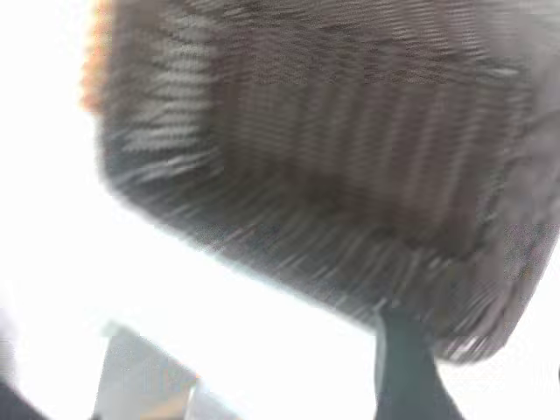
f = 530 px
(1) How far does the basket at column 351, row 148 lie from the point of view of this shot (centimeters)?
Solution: 38.9 cm
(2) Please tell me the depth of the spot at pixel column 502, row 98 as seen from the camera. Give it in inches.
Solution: 13.1 in
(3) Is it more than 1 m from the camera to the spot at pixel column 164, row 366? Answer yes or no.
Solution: no
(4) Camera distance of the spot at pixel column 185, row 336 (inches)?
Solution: 19.8 in
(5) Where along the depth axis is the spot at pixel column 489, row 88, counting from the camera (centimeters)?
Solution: 33.5 cm
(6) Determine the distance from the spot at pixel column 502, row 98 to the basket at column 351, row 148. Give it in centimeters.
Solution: 10.5 cm
